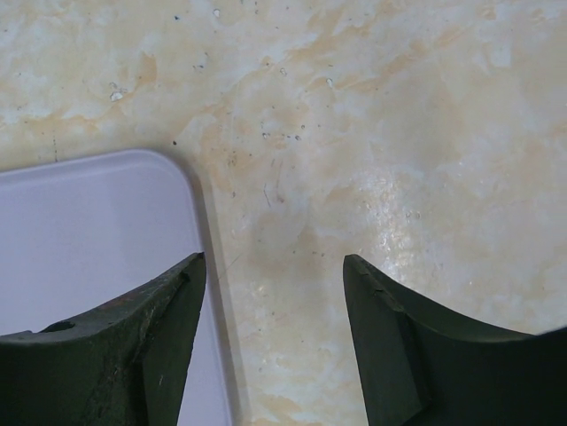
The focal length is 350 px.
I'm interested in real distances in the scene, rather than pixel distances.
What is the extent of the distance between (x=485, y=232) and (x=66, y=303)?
0.28 m

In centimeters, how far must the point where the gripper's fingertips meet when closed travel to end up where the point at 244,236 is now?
7.9

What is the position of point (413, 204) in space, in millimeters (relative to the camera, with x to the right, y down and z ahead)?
(81, -7, 216)

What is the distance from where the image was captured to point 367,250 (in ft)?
0.72

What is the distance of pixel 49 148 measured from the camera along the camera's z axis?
9.03 inches

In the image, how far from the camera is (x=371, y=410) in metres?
0.11

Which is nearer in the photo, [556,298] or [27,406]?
[27,406]

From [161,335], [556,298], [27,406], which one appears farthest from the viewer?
[556,298]

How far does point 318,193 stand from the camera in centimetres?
22.0

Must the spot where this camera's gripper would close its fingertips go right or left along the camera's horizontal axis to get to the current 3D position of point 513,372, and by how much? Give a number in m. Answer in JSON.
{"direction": "right", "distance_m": 0.037}

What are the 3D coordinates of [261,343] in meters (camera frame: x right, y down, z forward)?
(-0.014, 0.084, 0.228)

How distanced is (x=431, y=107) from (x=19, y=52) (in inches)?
10.59

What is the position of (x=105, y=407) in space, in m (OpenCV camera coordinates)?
(-0.033, 0.036, 0.065)

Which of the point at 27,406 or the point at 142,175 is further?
the point at 142,175

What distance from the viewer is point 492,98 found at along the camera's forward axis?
0.21 m

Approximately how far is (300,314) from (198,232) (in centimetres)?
8.4

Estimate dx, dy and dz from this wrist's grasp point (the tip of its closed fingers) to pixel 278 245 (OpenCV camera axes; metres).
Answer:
(0.001, -0.001, 0.074)

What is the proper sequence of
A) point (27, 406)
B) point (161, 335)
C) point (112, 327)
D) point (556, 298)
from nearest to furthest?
point (27, 406) < point (112, 327) < point (161, 335) < point (556, 298)

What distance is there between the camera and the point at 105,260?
0.752 feet

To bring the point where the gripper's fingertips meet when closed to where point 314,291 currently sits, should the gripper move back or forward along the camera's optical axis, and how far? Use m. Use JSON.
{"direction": "forward", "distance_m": 0.074}

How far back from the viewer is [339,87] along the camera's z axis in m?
0.21

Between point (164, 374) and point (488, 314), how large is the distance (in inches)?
8.01

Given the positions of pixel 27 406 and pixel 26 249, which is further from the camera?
pixel 26 249

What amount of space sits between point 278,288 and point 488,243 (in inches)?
5.31

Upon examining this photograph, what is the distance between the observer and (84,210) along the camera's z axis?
22.8 cm

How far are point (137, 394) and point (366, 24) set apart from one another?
0.22 metres

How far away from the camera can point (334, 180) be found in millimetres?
219
